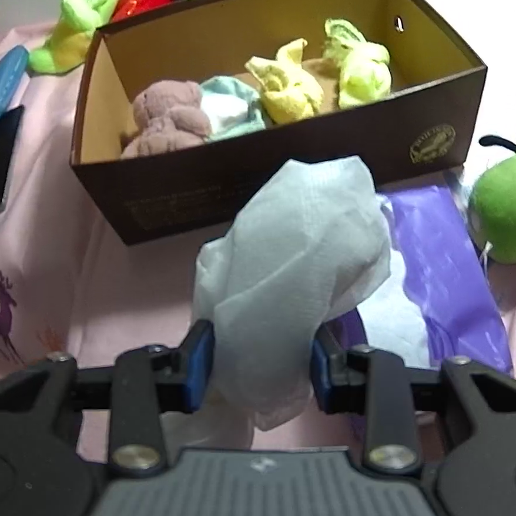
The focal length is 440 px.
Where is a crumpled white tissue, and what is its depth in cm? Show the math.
Position in the image: (299, 244)
Edges: (213, 391), (359, 159)
Apparent span = √((359 - 213)² + (391 - 159)²) = 274 px
Physical span ≈ 9.1 cm
Depth = focal length × physical span / apparent span = 440 × 9.1 / 274 = 14.6 cm
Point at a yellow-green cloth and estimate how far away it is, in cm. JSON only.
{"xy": [358, 67], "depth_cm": 40.9}
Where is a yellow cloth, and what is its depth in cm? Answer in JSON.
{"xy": [287, 85], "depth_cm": 40.4}
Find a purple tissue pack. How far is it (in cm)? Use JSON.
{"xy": [435, 261], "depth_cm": 25.9}
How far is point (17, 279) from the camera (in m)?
0.403
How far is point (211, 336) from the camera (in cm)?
12.8
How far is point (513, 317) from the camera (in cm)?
29.0
